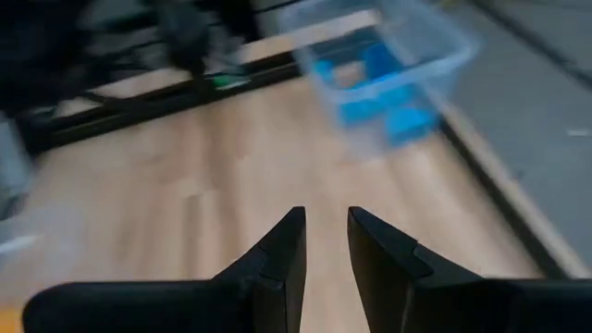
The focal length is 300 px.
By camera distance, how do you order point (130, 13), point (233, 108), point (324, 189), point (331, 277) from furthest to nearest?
point (130, 13) > point (233, 108) > point (324, 189) > point (331, 277)

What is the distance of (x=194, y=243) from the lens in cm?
42.0

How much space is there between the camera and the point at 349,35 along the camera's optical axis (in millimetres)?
560

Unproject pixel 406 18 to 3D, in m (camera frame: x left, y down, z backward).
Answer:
(-0.160, -0.226, -0.457)

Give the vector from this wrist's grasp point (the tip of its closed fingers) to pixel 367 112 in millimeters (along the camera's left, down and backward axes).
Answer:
(-77, -90, -288)

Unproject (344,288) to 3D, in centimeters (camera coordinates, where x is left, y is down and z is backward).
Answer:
(-5.0, 14.2, -35.0)

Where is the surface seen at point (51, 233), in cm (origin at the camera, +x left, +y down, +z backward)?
(40.0, 10.7, -47.6)

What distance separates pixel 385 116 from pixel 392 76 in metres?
0.08

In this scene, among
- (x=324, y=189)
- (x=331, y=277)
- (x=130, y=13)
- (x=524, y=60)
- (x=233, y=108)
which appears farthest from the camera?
(x=524, y=60)

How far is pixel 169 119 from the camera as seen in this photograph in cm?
60.1

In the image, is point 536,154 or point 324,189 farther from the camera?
point 536,154

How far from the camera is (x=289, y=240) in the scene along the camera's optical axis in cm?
7.7

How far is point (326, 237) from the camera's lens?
39.2 cm

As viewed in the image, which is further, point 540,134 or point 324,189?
point 540,134

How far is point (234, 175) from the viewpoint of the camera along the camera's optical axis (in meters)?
0.48

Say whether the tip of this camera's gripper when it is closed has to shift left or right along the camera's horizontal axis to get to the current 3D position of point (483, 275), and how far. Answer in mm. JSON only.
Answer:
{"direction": "right", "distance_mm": 197}

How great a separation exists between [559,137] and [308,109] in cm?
147.3

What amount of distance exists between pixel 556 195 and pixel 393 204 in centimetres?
125.1

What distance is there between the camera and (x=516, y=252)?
33.9cm

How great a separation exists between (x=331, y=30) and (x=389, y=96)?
0.782 ft

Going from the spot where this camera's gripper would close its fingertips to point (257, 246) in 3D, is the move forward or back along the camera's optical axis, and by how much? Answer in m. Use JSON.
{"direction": "back", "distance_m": 0.034}

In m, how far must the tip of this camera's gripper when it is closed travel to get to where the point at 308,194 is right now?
0.33

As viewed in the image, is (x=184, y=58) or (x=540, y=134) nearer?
(x=184, y=58)

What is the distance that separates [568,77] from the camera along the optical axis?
5.313 ft

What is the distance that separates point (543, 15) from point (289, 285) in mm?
2702

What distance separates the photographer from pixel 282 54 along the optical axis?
25.43 inches

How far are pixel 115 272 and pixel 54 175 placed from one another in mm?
285
